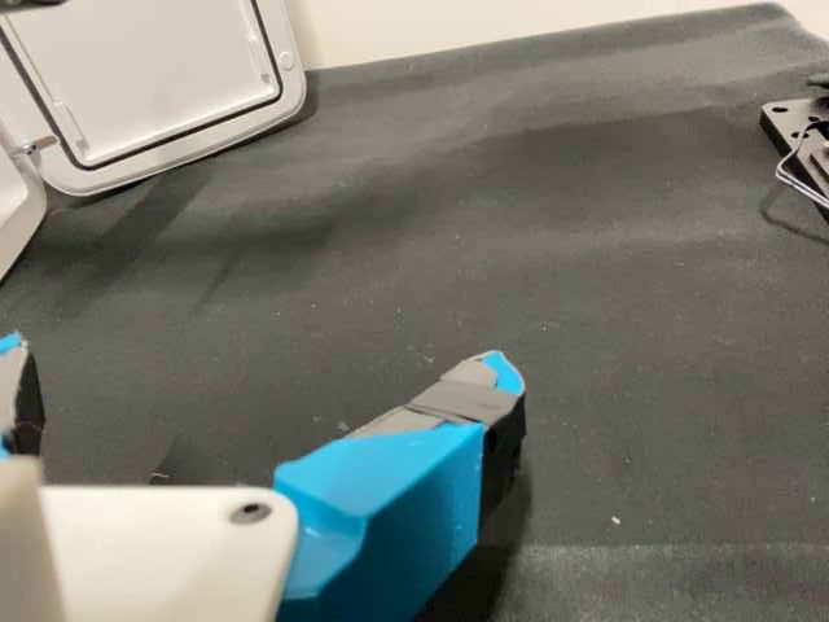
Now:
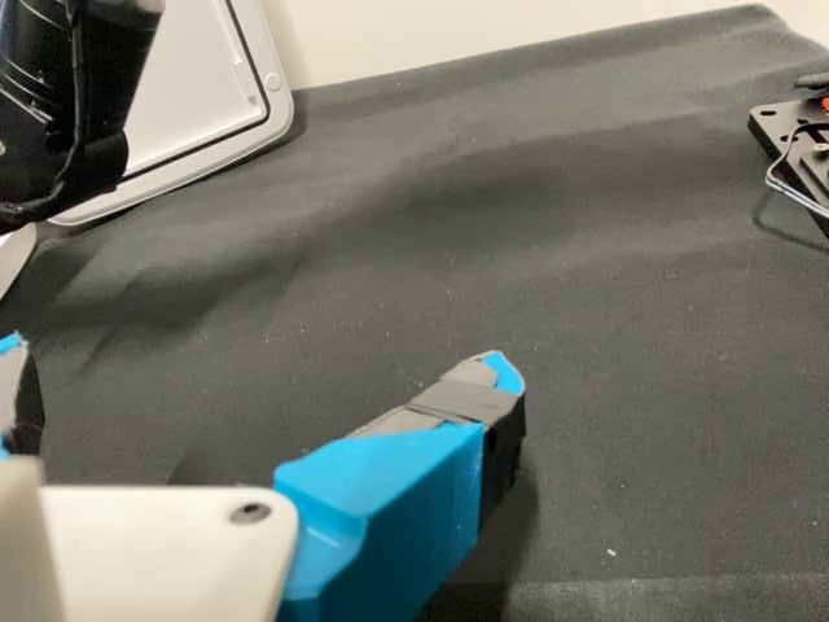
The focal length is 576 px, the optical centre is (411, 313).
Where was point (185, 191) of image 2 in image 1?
[196, 166]
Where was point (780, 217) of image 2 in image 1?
[788, 210]
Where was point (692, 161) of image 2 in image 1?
[703, 154]
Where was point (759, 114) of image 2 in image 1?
[771, 111]
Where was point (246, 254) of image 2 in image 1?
[257, 230]
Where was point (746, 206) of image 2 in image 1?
[755, 199]
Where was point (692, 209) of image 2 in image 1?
[702, 200]
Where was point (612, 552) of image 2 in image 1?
[616, 520]
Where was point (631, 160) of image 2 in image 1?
[643, 150]
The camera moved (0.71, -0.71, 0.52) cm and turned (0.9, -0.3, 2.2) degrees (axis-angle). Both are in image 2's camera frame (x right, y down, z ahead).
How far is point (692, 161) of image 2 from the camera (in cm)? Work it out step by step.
Same point in image 1: (703, 154)
Lens distortion: small
Corrected for the turn = (703, 154) rotated by (-0.9, 0.3, -2.2) degrees = (699, 152)
Shift in y = 152 - 161 = -9 px, too small to triangulate
Estimated depth ≈ 37.8 cm
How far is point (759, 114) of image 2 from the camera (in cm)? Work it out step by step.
Same point in image 1: (771, 111)
Lens distortion: small
Corrected for the turn = (771, 111) rotated by (-0.9, 0.3, -2.2) degrees = (765, 107)
Shift in y = 107 - 114 = -7 px, too small to triangulate
Estimated depth ≈ 39.1 cm
